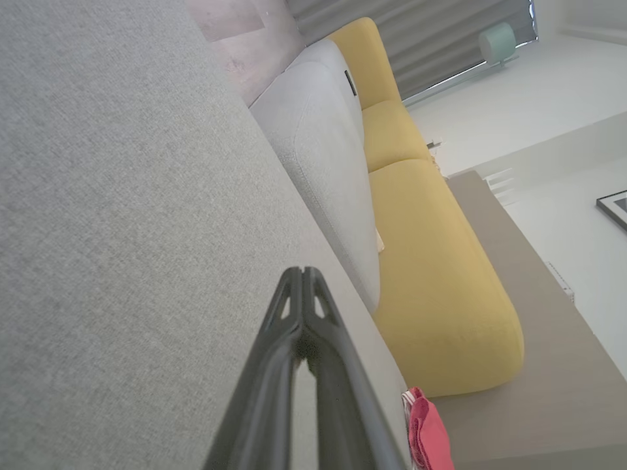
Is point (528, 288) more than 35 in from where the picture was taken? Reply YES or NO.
YES.
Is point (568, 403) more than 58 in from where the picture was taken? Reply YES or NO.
NO.
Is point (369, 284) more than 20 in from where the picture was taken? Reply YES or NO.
YES.
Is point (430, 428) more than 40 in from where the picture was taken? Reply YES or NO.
NO.
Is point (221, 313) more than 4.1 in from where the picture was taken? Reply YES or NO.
YES.
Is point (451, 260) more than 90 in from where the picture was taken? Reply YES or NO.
NO.
